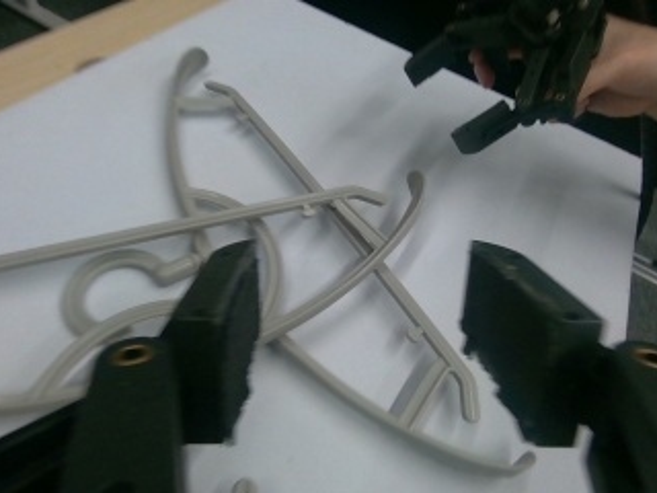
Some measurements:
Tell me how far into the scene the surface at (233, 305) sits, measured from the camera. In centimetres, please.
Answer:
7.8 cm.
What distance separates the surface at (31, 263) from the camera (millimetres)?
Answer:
277 mm.
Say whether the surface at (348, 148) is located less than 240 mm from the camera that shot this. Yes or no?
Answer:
No.
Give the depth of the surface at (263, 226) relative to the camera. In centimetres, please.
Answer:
32.4 cm.
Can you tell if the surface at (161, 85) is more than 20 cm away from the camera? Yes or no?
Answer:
Yes.
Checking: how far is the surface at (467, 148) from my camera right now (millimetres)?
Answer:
307 mm.
